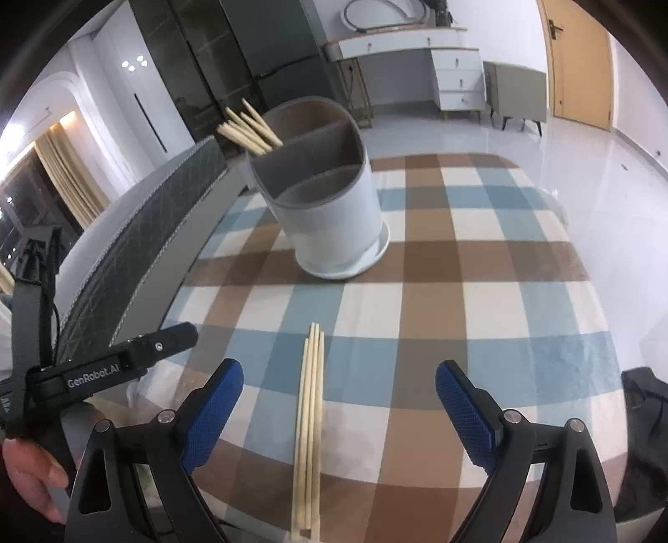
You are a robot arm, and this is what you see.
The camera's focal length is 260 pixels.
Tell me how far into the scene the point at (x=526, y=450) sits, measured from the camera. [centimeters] ~5.0 centimeters
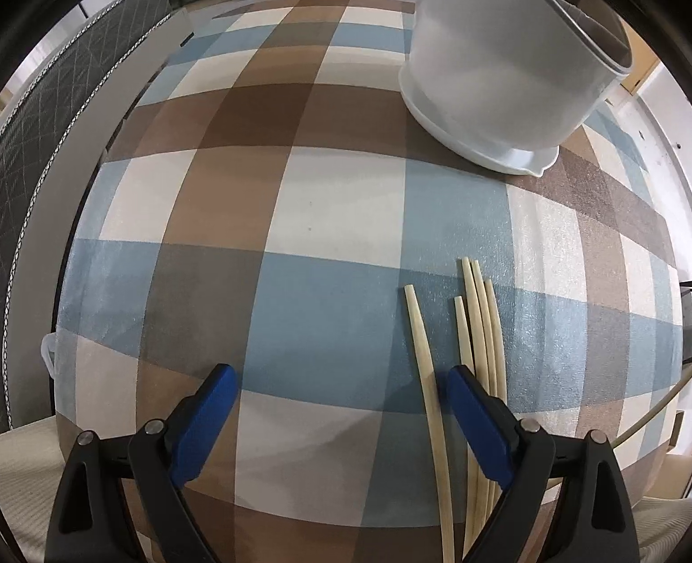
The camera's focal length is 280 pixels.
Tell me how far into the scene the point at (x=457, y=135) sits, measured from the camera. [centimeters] ~12.1 centimeters
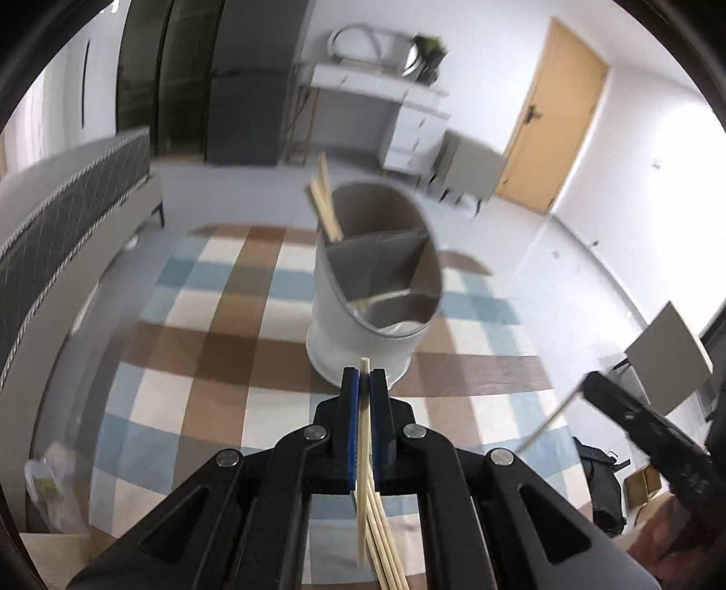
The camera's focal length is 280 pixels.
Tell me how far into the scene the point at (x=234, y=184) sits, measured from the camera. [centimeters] ~130.8 centimeters
